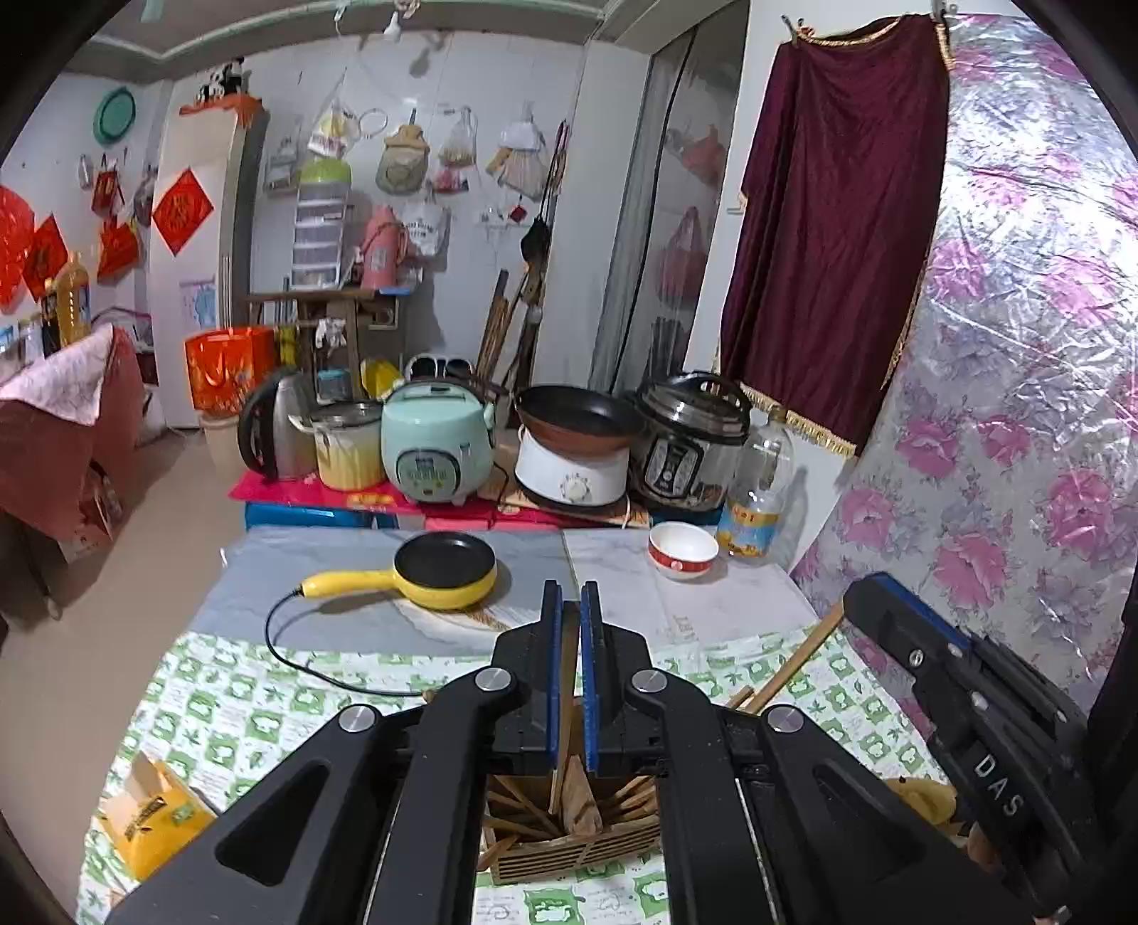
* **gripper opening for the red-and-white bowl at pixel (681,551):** 11.8 centimeters
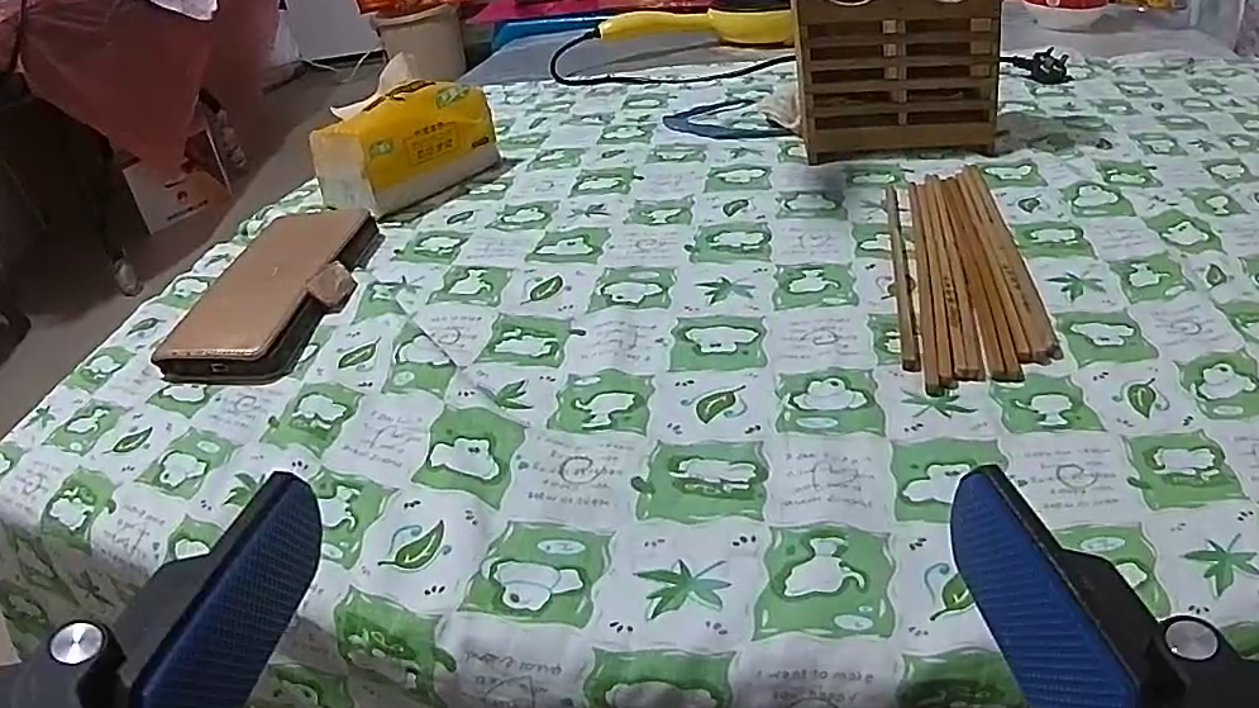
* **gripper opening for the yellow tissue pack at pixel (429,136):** 8.3 centimeters
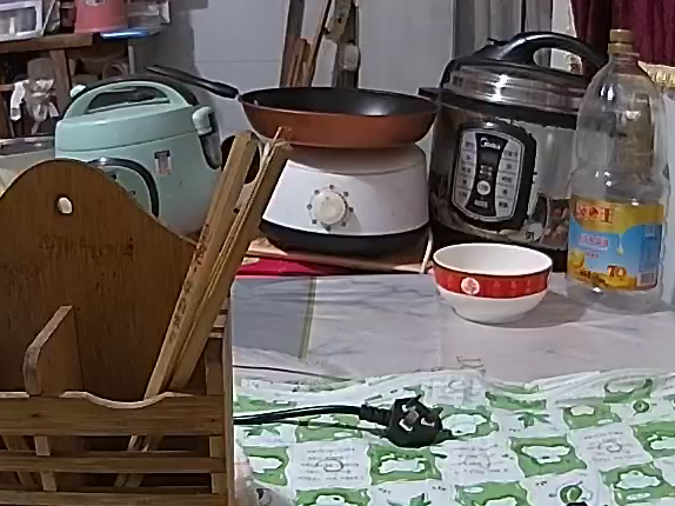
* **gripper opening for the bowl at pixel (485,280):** 10.9 centimeters
